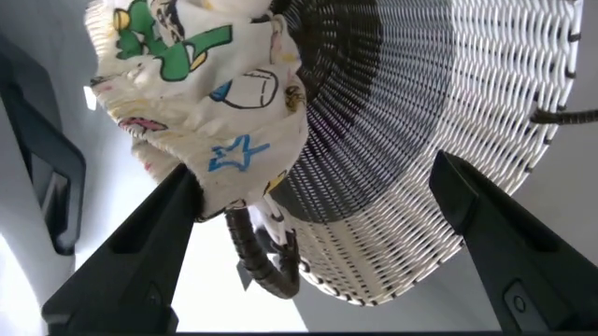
- foreground pick, the surface at (497, 147) vs the surface at (213, 252): The surface at (497, 147).
- the surface at (335, 21) distance from viewpoint: 559 millimetres.
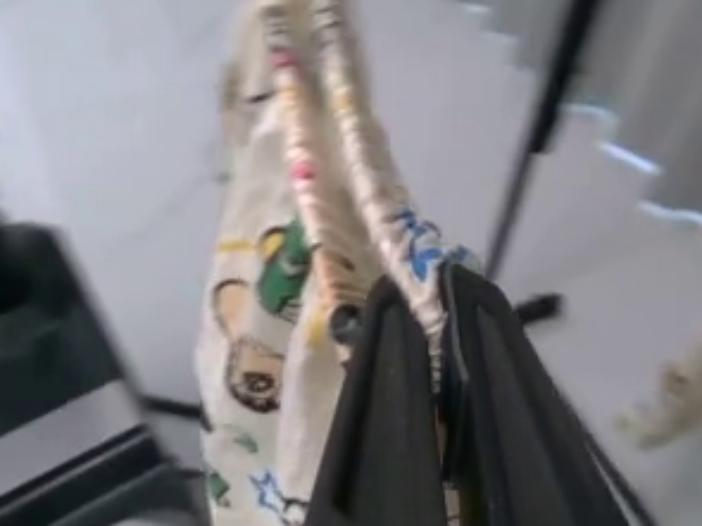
- foreground pick, the surface at (393, 67) vs the surface at (101, 251): The surface at (101, 251).
- the surface at (167, 182) distance from viewpoint: 1593 millimetres.
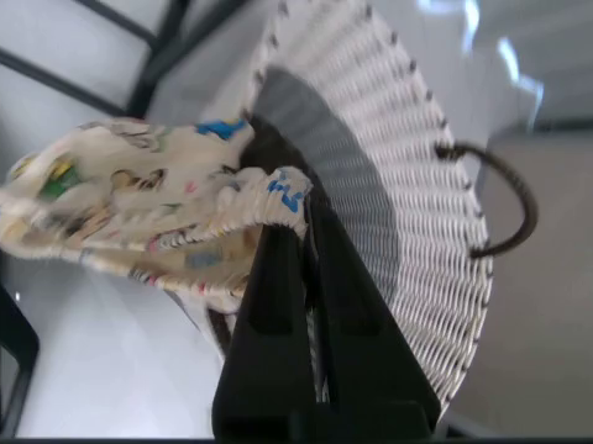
- foreground pick, the surface at (468, 137) vs the surface at (50, 94): The surface at (50, 94).
- the surface at (294, 156) distance from viewpoint: 671 millimetres.
